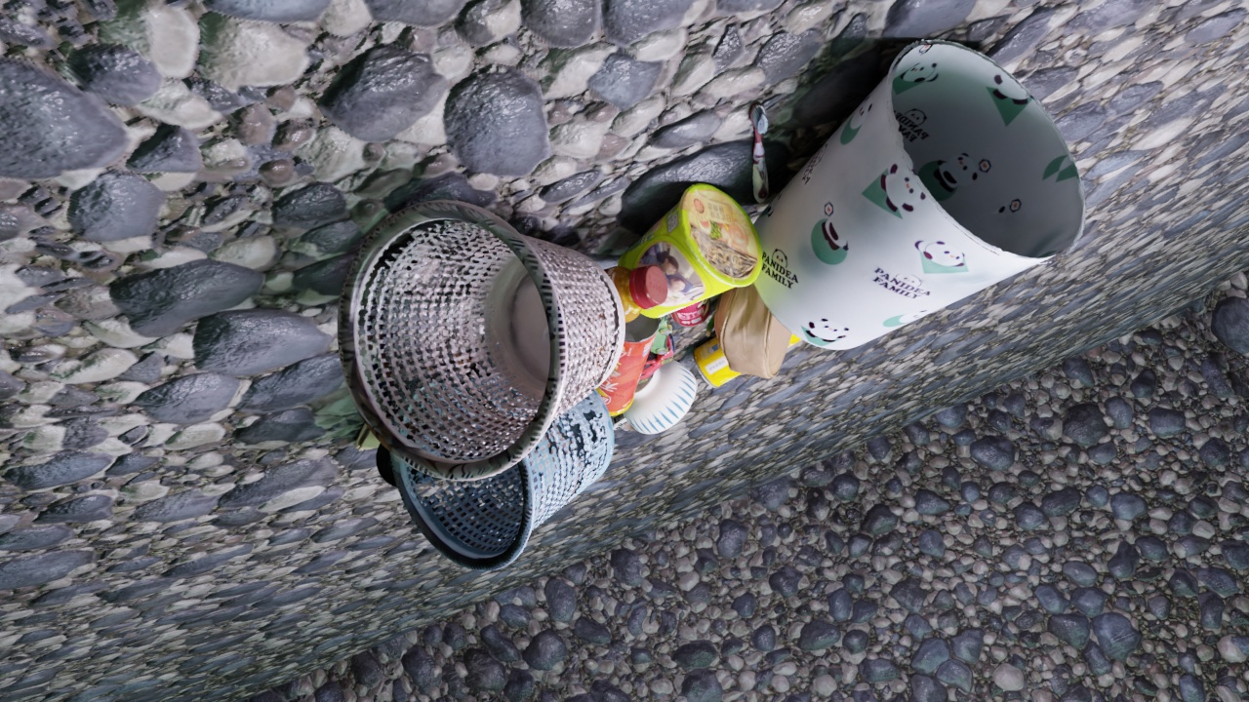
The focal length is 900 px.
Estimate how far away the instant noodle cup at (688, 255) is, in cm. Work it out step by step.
Opposite edges: (619, 266), (742, 207)
Physical size across the view: about 14.0 cm
Apparent size = sqrt((742 - 619)^2 + (266 - 207)^2) = 136 px
Distance = focal length * physical size / apparent size = 900 * 14.0 / 136 = 92.6 cm
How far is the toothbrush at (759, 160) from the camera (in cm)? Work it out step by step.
Opposite edges: (758, 103), (762, 203)
Physical size across the view: about 9.8 cm
Apparent size = sqrt((762 - 758)^2 + (203 - 103)^2) = 100 px
Distance = focal length * physical size / apparent size = 900 * 9.8 / 100 = 88.2 cm
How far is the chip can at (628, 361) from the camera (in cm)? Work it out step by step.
Opposite edges: (652, 318), (611, 415)
Physical size across the view: about 13.4 cm
Apparent size = sqrt((652 - 611)^2 + (415 - 318)^2) = 105 px
Distance = focal length * physical size / apparent size = 900 * 13.4 / 105 = 114.9 cm
